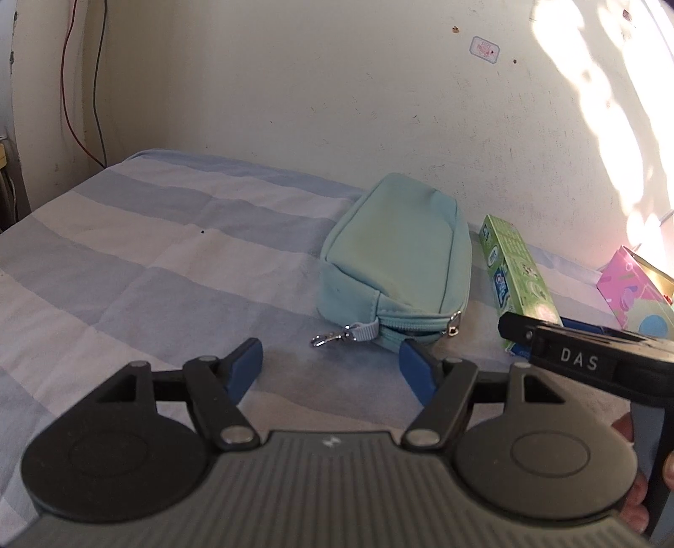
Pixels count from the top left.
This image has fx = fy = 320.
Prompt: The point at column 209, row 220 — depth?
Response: Its depth is about 10.1in.

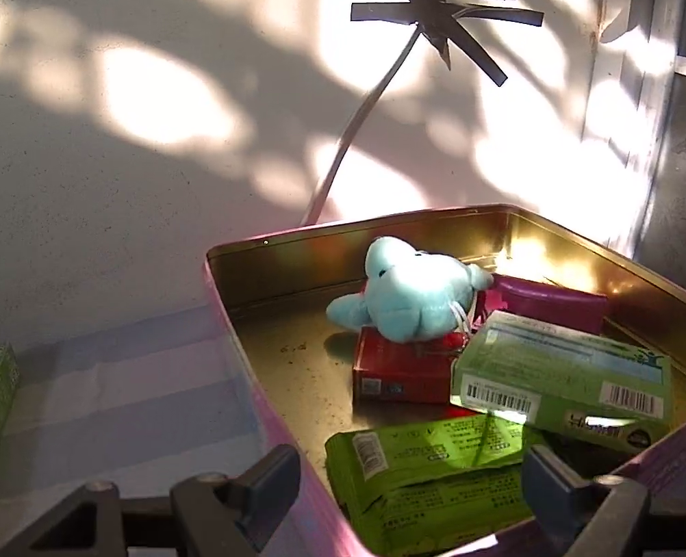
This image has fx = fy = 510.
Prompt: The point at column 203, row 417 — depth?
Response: Its depth is about 12.4in.

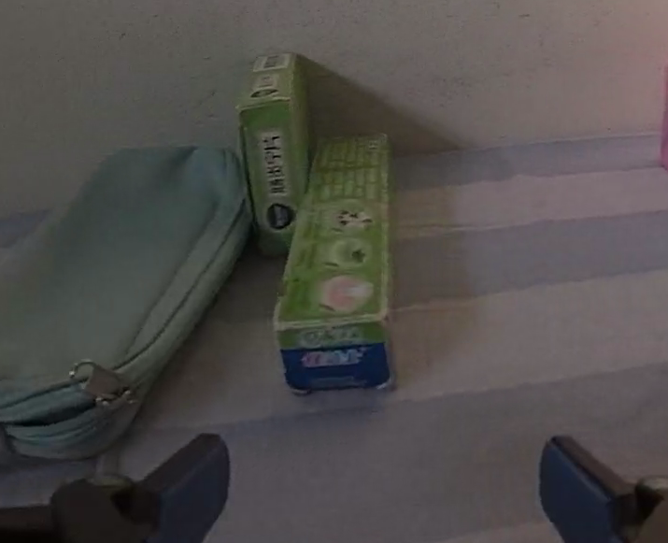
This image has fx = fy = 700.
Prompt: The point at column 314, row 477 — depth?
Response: Its depth is about 8.6in.

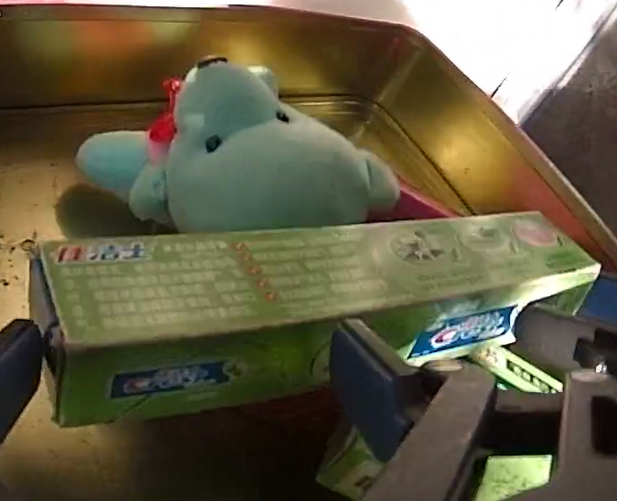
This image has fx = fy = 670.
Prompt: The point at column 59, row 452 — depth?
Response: Its depth is about 7.6in.

